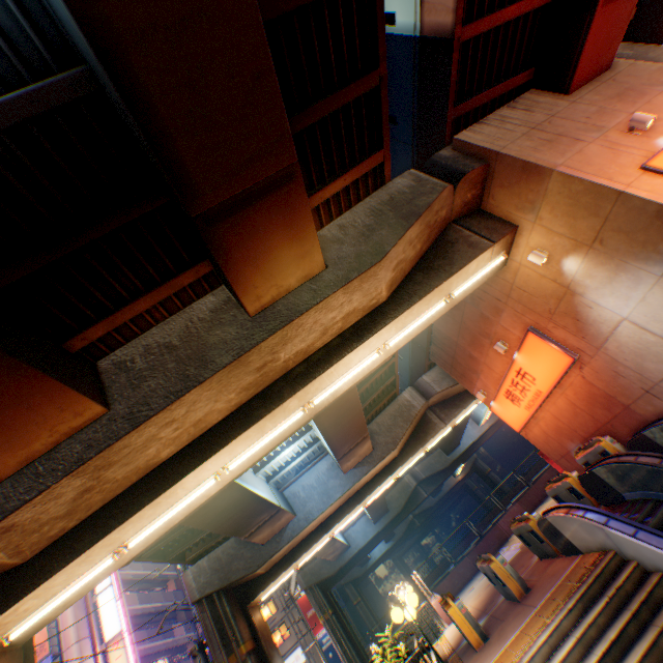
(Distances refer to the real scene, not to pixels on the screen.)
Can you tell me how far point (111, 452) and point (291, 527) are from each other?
13842 millimetres

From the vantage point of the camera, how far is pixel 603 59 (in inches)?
384

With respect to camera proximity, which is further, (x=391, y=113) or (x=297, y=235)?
(x=391, y=113)

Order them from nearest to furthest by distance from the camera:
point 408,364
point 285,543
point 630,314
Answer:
point 630,314 → point 285,543 → point 408,364

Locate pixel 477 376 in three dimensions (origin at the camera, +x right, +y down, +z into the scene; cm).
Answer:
(706, 219, 1608)

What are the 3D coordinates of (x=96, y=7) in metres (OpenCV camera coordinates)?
(-2.47, -3.41, 3.49)

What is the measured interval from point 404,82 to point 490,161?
358cm

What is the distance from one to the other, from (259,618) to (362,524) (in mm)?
21140

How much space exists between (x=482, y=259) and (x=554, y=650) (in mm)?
8687

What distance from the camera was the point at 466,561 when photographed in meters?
19.4

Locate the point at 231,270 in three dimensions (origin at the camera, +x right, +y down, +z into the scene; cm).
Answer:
(-192, -117, 638)

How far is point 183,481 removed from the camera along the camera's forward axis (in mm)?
6996

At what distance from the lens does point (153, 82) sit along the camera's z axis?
4.11 m

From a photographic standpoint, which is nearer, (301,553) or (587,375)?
(587,375)

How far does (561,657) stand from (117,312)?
1070cm

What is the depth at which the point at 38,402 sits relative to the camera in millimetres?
5633

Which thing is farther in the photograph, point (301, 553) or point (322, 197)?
point (301, 553)

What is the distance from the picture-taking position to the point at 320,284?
7.52m

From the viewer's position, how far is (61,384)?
5.69 m

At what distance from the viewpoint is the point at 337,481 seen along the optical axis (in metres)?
18.2

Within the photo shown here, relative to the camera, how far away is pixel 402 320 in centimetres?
866

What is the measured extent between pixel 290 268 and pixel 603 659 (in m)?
9.11

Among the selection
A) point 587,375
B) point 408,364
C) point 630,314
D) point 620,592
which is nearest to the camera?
point 620,592
